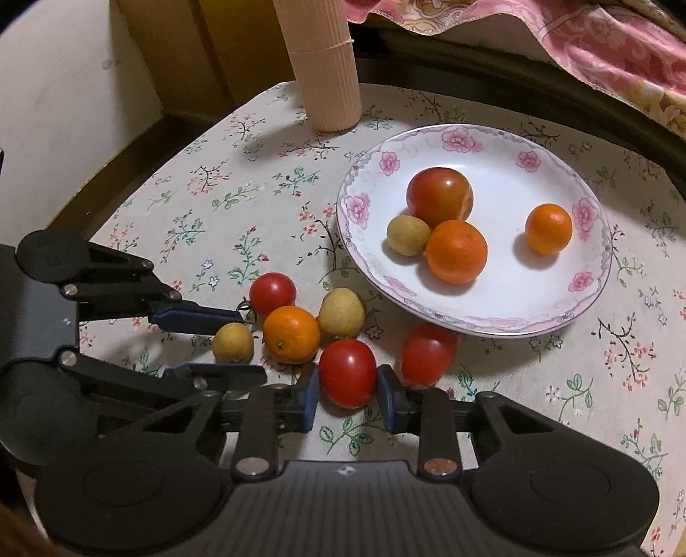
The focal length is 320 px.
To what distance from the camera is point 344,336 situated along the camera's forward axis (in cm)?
16.9

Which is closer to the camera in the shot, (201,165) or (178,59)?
(201,165)

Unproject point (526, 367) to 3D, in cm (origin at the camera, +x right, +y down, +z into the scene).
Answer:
(10.0, 3.9, 15.4)

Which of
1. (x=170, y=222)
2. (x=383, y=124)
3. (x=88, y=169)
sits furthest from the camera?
(x=88, y=169)

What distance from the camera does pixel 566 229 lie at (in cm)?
15.4

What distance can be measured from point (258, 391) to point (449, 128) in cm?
23.3

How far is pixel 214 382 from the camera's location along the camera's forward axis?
141 mm

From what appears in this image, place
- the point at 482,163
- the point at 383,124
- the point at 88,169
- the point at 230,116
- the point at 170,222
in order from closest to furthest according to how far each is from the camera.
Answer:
1. the point at 482,163
2. the point at 170,222
3. the point at 383,124
4. the point at 230,116
5. the point at 88,169

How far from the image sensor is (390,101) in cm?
29.6

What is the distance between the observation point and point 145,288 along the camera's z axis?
144 mm

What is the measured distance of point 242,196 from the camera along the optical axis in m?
0.260

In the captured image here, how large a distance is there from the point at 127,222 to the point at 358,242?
258mm

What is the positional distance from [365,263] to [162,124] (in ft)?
3.353

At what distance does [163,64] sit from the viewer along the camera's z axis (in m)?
0.571

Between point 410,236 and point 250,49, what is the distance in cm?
64.2

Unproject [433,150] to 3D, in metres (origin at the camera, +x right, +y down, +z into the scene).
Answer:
(0.068, -0.114, 0.226)

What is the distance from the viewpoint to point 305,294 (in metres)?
0.202

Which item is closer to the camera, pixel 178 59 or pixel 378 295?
pixel 378 295

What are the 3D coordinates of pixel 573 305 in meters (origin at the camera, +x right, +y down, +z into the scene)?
(0.117, 0.005, 0.135)

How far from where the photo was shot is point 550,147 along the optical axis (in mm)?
224

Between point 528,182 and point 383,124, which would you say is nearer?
point 528,182

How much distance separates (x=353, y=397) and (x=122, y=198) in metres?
1.022

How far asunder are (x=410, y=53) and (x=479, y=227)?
22.4cm
